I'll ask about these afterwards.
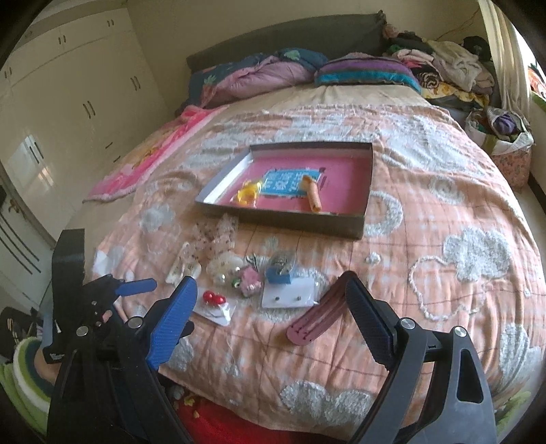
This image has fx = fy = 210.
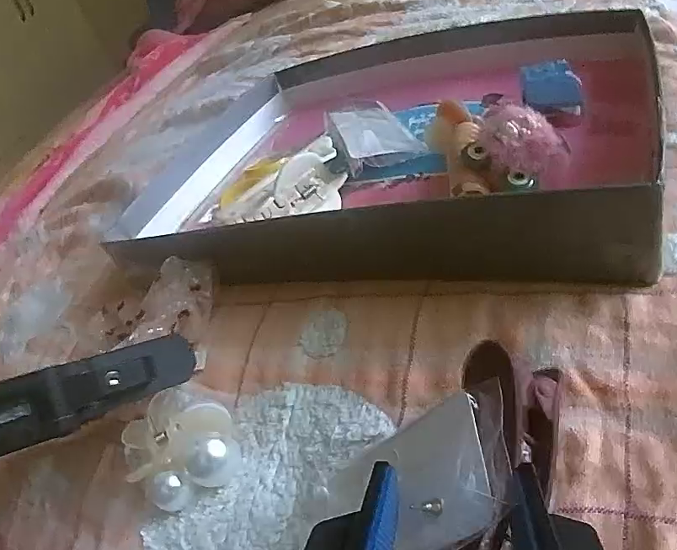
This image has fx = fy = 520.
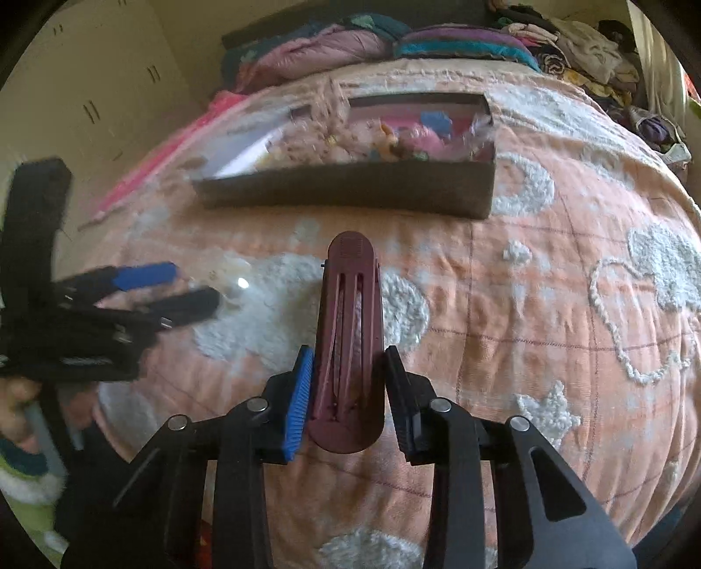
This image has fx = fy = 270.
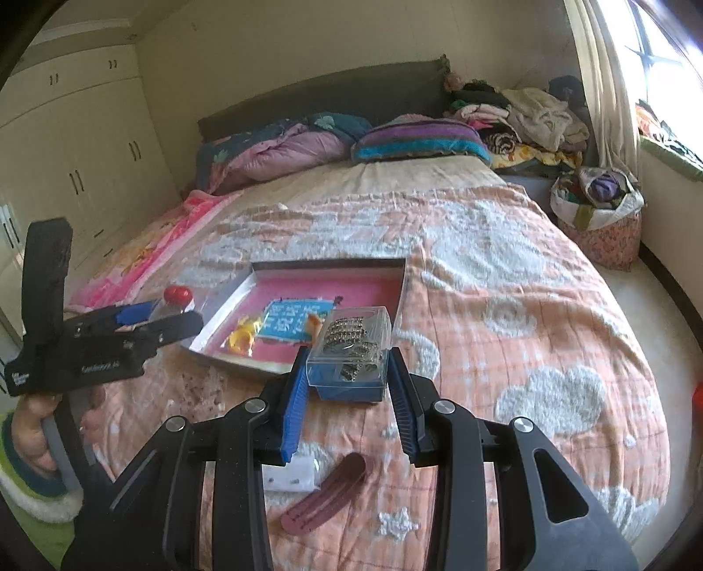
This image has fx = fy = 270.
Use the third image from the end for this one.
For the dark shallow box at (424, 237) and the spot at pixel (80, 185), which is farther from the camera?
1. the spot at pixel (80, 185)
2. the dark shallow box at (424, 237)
1. the spot at pixel (80, 185)
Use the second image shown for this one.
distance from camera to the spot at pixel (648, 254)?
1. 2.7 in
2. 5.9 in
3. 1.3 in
2. 5.9 in
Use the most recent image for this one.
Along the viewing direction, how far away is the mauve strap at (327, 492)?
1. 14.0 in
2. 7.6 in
2. 7.6 in
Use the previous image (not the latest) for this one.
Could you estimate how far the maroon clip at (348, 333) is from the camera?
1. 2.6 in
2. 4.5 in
2. 4.5 in
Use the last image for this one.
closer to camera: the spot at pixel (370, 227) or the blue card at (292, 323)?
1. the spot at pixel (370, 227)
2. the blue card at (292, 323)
2. the blue card at (292, 323)
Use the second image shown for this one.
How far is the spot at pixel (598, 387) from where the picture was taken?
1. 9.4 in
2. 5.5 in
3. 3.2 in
2. 5.5 in
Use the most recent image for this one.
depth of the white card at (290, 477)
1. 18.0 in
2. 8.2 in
2. 8.2 in
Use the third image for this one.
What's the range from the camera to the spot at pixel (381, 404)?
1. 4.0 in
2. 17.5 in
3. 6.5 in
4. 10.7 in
1. 4.0 in
